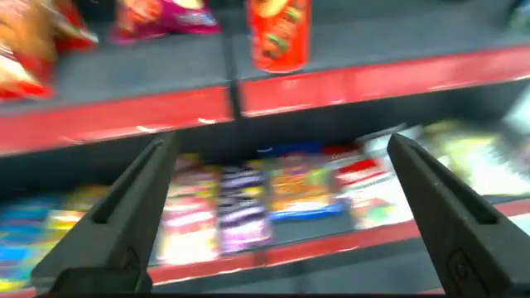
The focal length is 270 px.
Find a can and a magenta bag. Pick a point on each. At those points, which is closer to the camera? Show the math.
Can: pixel (278, 16), depth ≈ 26.8 cm
Magenta bag: pixel (150, 19), depth ≈ 40.4 cm
Depths: 26.8 < 40.4
Closer: can
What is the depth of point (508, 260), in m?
0.067
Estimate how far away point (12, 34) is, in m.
0.316
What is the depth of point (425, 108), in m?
0.800
